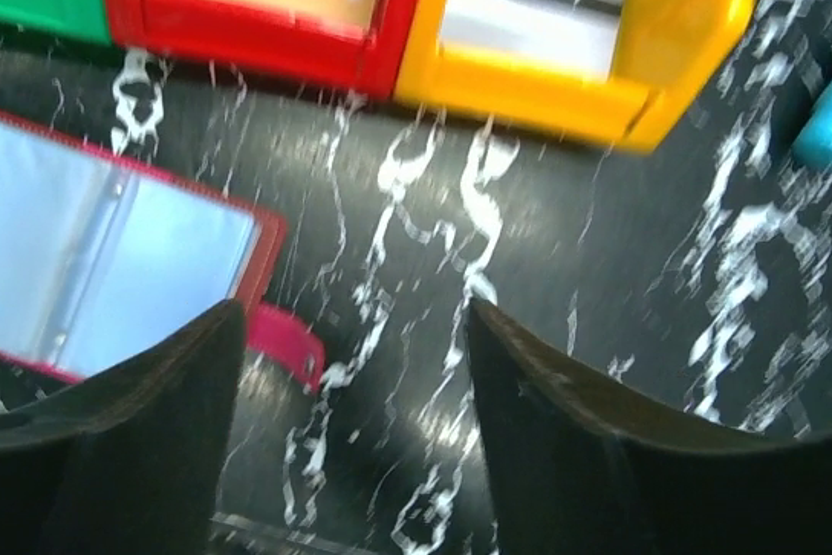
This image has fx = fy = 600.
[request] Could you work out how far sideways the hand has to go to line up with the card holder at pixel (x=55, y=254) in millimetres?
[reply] left 135
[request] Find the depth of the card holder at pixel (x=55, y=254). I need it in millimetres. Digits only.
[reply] 267
